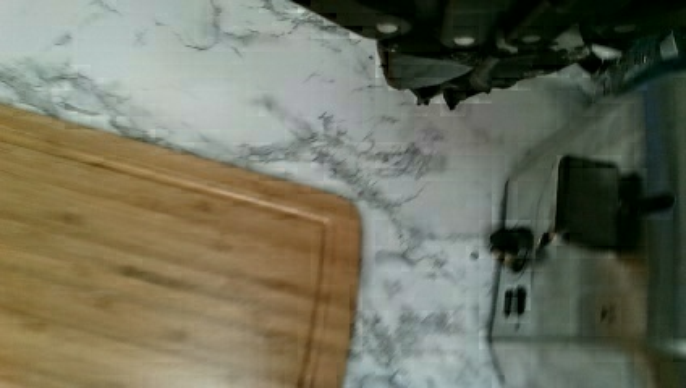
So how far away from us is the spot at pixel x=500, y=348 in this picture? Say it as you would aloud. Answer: Thirty centimetres.
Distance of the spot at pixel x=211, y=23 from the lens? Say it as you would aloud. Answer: Forty centimetres.
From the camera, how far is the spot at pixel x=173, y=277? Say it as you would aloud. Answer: Thirty-two centimetres.
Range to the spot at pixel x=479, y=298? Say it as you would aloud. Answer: Thirty-five centimetres.
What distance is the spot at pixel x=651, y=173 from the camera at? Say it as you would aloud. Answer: Twenty-one centimetres.
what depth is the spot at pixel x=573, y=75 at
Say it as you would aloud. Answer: Forty-one centimetres.
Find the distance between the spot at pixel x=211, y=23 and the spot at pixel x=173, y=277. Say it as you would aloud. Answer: Twenty centimetres.
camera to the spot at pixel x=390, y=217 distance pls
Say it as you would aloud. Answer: Thirty-six centimetres.
